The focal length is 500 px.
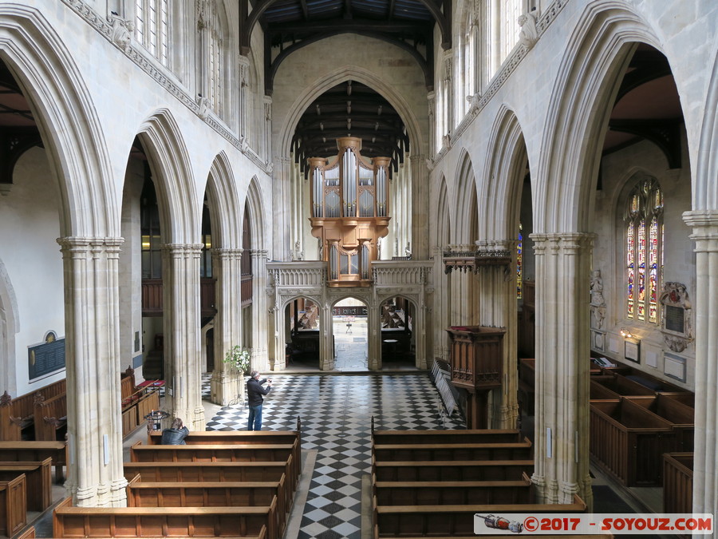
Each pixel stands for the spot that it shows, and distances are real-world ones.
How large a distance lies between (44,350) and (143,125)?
663 centimetres

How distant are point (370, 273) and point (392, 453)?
11.9m

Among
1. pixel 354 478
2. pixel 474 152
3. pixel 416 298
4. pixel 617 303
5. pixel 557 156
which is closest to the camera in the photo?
pixel 557 156

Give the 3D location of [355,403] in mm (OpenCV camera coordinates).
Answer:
(-106, 3972, 14852)

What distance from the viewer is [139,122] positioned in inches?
336

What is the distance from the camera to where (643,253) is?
45.5 ft

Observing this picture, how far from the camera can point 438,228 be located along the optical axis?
18172mm

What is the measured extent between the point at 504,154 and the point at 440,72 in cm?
814

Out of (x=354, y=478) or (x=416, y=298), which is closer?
(x=354, y=478)

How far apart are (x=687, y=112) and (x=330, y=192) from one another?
18039 millimetres

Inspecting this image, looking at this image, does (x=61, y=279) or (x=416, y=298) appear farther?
(x=416, y=298)

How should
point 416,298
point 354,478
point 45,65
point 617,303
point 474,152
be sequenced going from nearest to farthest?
1. point 45,65
2. point 354,478
3. point 474,152
4. point 617,303
5. point 416,298

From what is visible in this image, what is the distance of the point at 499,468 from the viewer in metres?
7.99

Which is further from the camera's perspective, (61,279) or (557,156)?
(61,279)

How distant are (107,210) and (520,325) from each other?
17276 millimetres

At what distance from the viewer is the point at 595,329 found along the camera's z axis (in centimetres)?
1614

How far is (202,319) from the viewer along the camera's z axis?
17.2m

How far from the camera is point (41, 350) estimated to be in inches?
476

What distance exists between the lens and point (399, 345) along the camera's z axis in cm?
2145

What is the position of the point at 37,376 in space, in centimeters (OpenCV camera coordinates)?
(-763, 253, 1188)

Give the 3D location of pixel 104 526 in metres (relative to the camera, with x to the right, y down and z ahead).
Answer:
(-3.20, 3.24, 6.31)

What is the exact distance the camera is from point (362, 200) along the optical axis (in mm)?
21562

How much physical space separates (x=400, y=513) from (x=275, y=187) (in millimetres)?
15597
